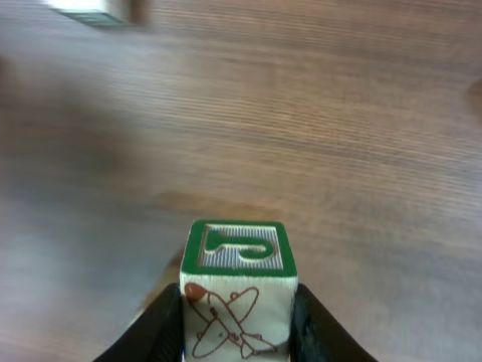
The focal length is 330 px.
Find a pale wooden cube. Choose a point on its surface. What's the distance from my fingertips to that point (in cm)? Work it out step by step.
Where the fingertips would meet: pixel (237, 300), depth ~ 9.5 cm
Pale wooden cube: pixel (239, 281), depth ~ 8.1 cm
Forward = object depth - fingertip depth = 8.1 - 9.5 = -1.4 cm
Right of the fingertips ~ 0.1 cm
Down from the fingertips ~ -1.0 cm
Total distance = sqrt(forward**2 + right**2 + down**2) = sqrt((-1.4)**2 + 0.1**2 + (-1.0)**2) = 1.7 cm
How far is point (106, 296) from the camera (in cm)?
26.4
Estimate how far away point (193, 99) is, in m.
0.22
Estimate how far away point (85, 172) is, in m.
0.24
